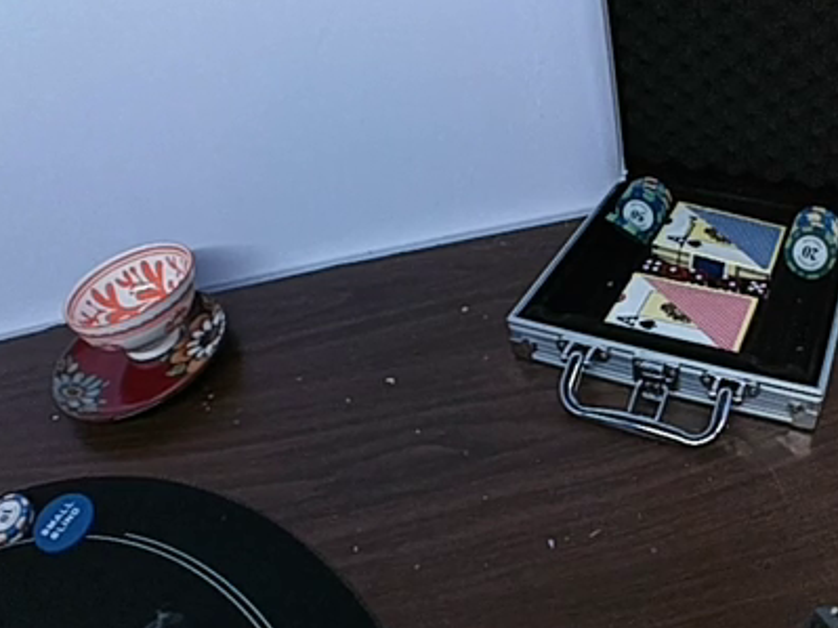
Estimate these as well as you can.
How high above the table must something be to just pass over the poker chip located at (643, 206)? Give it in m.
approx. 0.04 m

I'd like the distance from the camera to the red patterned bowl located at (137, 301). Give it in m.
approx. 0.55 m

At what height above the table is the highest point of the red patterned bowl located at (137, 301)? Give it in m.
approx. 0.07 m

